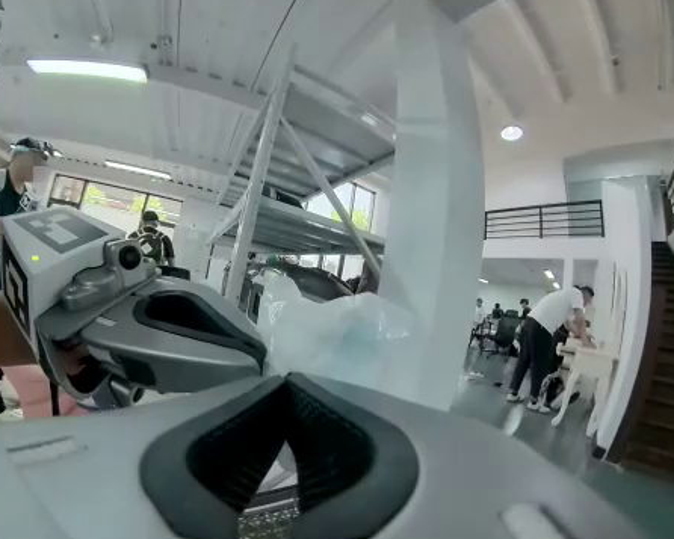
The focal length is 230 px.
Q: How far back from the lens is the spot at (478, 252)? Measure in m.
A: 0.695
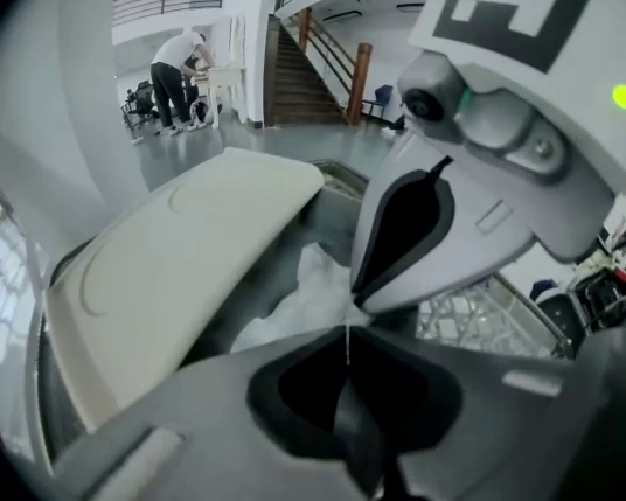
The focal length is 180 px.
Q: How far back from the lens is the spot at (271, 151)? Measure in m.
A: 1.480
